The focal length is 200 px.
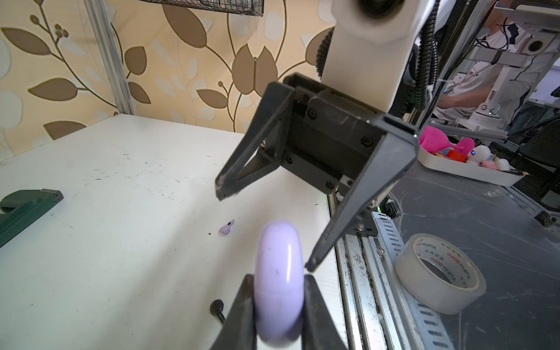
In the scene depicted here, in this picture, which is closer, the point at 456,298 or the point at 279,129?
the point at 279,129

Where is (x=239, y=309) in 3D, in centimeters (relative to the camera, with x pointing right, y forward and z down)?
(-1.4, 7.0, 4.5)

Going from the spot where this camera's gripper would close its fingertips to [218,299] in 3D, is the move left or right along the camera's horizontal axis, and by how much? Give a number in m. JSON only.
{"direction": "left", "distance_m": 0.076}

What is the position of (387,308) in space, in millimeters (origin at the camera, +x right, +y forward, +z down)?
(147, 267, 172)

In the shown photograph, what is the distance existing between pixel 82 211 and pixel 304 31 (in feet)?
2.120

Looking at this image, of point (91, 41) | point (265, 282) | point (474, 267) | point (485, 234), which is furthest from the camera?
point (91, 41)

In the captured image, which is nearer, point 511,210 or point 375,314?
point 375,314

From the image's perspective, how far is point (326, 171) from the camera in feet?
0.515

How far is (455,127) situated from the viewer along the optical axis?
3.146 feet

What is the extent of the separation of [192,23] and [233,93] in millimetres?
211

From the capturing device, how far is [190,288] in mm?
260

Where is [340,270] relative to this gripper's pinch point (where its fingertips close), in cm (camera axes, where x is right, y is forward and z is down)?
(9.7, 21.4, 9.1)

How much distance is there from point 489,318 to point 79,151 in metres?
0.843

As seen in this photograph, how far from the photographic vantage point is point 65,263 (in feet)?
0.876

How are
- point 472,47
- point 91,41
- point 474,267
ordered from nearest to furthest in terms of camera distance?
point 474,267 < point 472,47 < point 91,41

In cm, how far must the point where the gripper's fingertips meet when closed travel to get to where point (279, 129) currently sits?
9.7

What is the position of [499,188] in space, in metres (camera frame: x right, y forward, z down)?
(0.632, 0.562, 0.039)

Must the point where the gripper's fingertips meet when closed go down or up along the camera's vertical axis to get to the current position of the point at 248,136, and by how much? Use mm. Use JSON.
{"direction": "up", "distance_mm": 72}

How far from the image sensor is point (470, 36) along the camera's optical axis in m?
0.505

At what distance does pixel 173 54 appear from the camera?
63.1cm

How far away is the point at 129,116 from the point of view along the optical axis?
0.670 metres

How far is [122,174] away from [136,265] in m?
0.241

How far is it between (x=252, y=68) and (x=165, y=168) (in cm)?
39.3

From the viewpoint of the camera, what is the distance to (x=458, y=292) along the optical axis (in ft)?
0.814

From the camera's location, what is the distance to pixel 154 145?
0.537 meters

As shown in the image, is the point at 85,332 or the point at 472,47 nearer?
the point at 85,332

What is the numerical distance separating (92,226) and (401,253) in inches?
19.74
